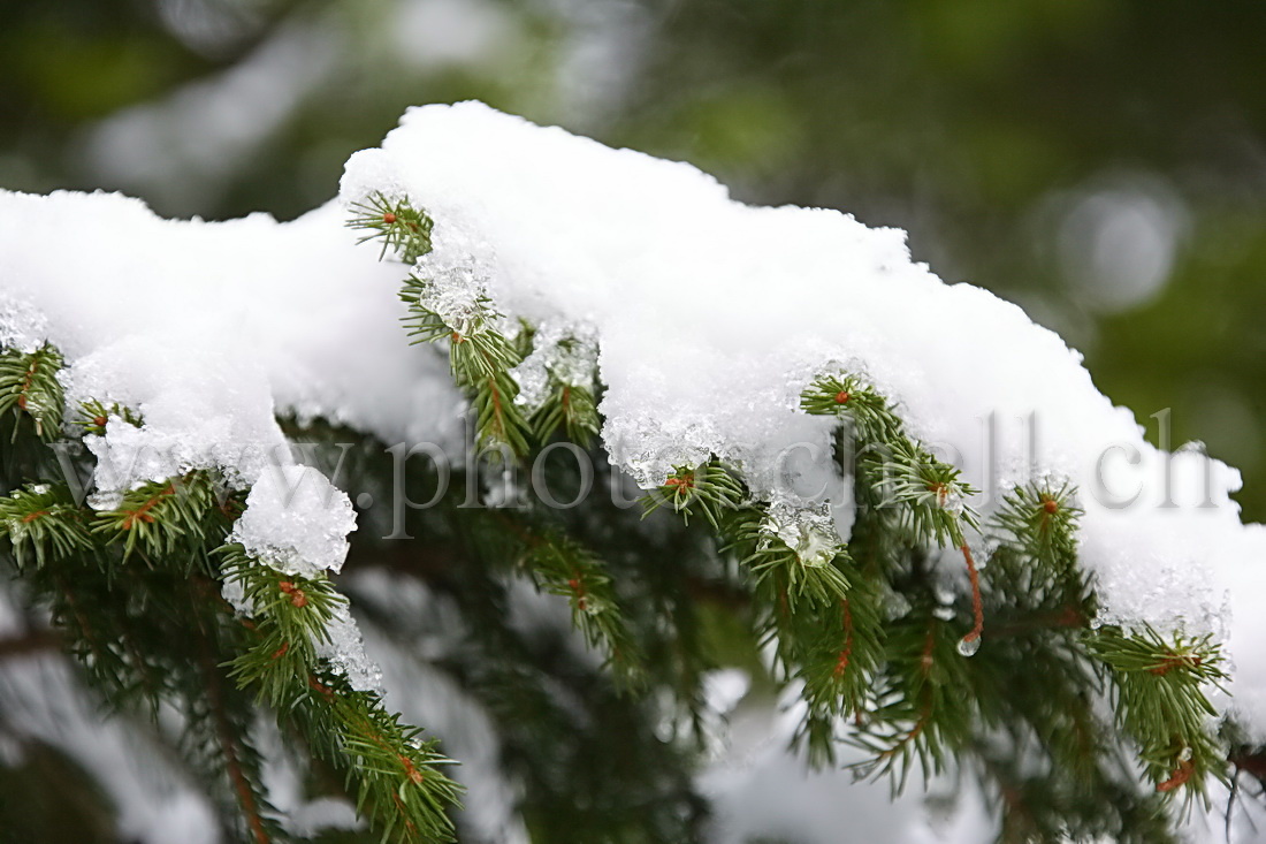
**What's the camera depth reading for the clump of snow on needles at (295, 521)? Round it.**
It's 12 inches away.

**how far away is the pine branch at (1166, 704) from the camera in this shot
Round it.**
12 inches, roughly.

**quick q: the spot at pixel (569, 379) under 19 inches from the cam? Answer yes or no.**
Yes.

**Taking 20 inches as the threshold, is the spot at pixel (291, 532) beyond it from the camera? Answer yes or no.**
No.

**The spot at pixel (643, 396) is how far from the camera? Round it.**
Depth: 13 inches.

